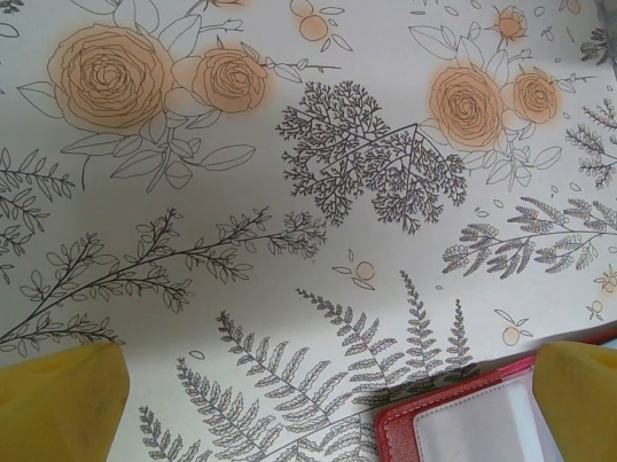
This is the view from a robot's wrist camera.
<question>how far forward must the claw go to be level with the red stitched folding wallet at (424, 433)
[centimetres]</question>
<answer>The red stitched folding wallet at (424, 433): 4.0 centimetres.</answer>
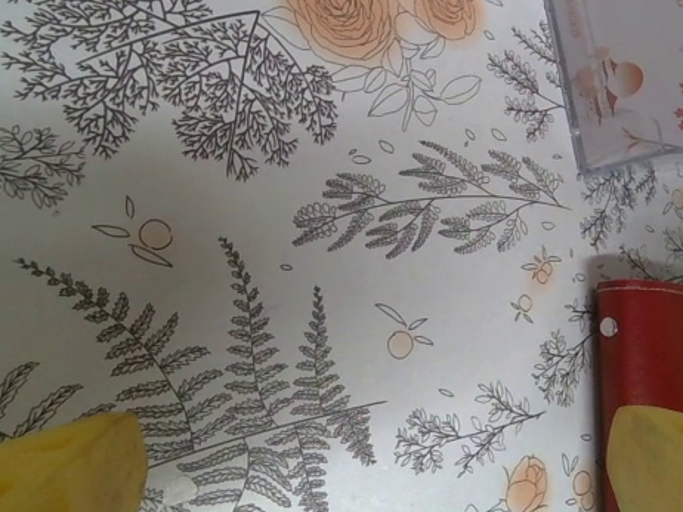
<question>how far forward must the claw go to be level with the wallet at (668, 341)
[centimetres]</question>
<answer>The wallet at (668, 341): 9.1 centimetres.</answer>
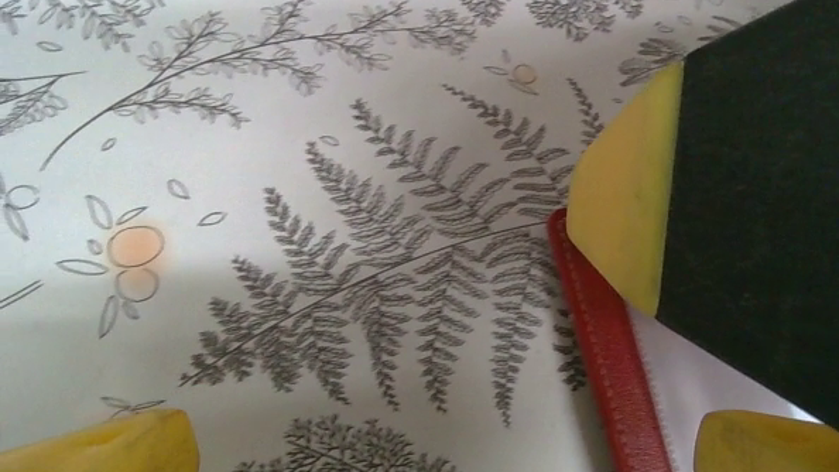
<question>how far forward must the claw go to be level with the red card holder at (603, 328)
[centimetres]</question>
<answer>The red card holder at (603, 328): 5.7 centimetres.</answer>
